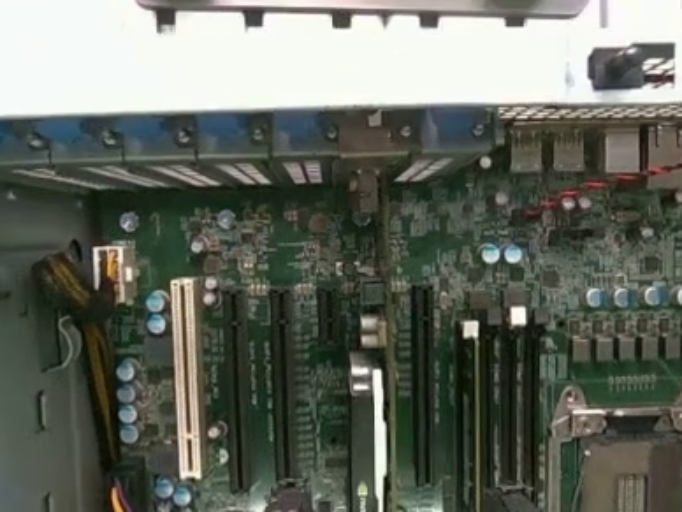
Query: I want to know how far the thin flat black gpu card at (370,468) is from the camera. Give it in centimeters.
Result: 23.7
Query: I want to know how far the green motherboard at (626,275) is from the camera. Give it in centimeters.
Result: 30.6
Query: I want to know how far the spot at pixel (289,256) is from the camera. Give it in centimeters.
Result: 30.4
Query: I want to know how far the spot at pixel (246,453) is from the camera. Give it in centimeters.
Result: 30.2
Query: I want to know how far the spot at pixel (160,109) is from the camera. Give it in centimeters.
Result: 15.2
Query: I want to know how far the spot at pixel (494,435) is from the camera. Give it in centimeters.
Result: 30.4
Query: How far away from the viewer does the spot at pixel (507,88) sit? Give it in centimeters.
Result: 15.4
